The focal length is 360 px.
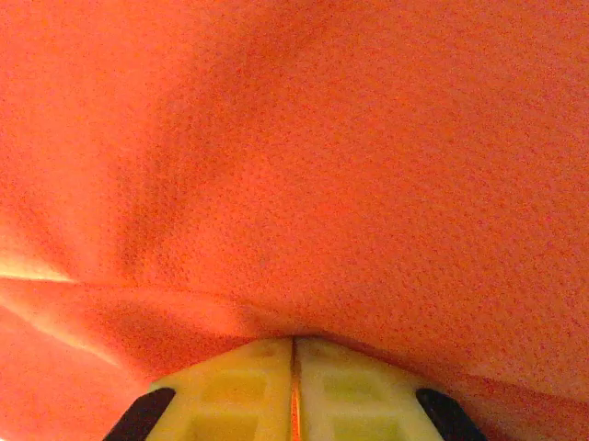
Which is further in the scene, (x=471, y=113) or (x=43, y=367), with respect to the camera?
(x=43, y=367)

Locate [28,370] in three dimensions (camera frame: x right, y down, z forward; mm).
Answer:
(-84, 48, 114)

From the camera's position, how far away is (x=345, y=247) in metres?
0.071

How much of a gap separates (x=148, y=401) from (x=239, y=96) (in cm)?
5.5

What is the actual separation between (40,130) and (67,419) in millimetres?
97

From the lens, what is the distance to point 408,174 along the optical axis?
0.219ft

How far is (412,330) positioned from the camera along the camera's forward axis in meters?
0.070

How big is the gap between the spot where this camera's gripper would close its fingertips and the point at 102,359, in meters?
0.057

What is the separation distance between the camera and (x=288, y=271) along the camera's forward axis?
0.074 meters

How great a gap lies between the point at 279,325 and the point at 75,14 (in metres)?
0.073

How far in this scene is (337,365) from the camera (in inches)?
2.88

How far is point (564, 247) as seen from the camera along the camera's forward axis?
0.205 ft

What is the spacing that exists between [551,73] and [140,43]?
2.73 inches

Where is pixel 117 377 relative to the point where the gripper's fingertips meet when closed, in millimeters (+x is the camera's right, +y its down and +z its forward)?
(-52, 12, 10)

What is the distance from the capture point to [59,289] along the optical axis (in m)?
0.093

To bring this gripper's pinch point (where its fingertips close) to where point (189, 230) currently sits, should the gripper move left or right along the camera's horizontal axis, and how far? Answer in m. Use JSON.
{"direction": "left", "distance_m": 0.023}

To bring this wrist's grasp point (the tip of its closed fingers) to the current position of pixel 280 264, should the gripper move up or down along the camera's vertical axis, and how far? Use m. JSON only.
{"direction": "up", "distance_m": 0.025}

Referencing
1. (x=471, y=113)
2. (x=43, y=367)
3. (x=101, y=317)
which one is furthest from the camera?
(x=43, y=367)

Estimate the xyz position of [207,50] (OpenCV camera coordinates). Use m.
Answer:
(-0.015, -0.030, 0.063)

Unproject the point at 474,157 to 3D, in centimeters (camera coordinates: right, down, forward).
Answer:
(3.2, -1.1, 6.3)

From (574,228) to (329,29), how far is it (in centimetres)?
5.4

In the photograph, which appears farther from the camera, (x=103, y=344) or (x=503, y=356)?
(x=103, y=344)

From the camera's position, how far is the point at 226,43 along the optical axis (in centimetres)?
6.3

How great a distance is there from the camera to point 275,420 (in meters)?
0.056

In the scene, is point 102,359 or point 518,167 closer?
point 518,167

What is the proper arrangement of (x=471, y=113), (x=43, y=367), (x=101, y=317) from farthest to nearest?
(x=43, y=367), (x=101, y=317), (x=471, y=113)

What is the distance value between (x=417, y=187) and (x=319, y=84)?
2.6cm
